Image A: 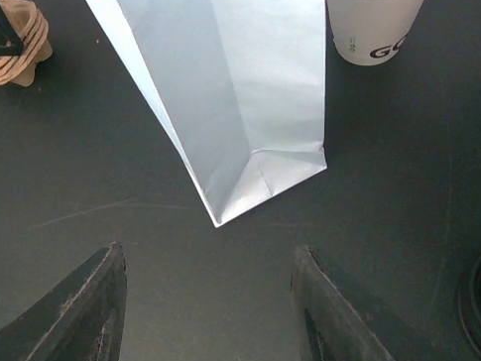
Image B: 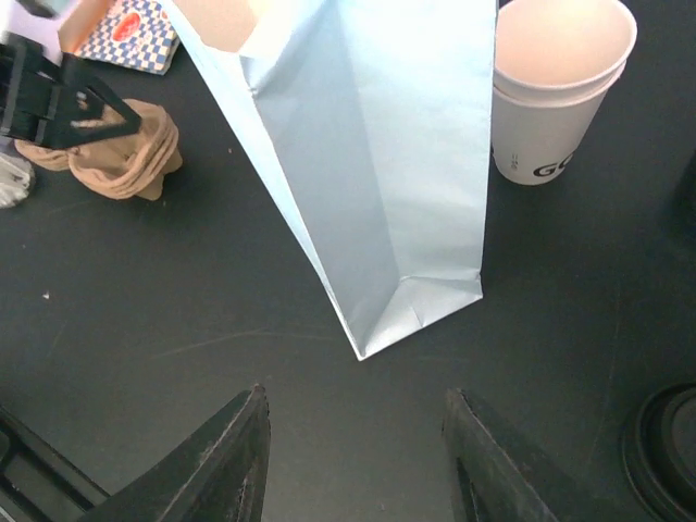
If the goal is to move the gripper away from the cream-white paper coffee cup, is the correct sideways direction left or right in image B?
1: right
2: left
2: left
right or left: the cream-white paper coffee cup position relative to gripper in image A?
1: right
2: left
1: right
